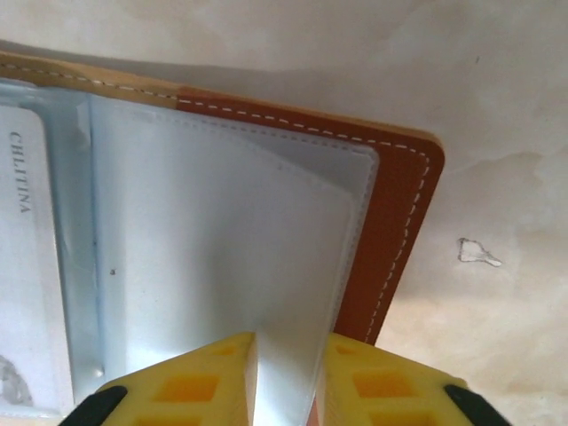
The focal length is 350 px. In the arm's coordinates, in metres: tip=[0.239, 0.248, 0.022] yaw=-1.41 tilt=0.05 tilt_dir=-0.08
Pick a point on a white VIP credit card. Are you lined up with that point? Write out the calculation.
White VIP credit card: at (34, 358)
Where the gripper would land: (286, 343)
Error right in the picture ≈ -0.068 m
Error up in the picture ≈ -0.003 m
Picture right, in the arm's axes = (cos(yaw), sin(yaw)) = (cos(-1.41), sin(-1.41)) = (0.160, -0.987)
Picture up, in the arm's axes = (-sin(yaw), cos(yaw)) = (0.987, 0.160)
Move = error right × picture right + error up × picture up = -0.068 × (0.160, -0.987) + (-0.003) × (0.987, 0.160) = (-0.014, 0.067) m
Target = tip + move = (0.239, 0.248) + (-0.014, 0.067) = (0.225, 0.315) m
Length of the move = √((-0.014)² + 0.067²) = 0.068 m
Lined up (within 0.02 m)? 0.068 ≥ 0.02, so no
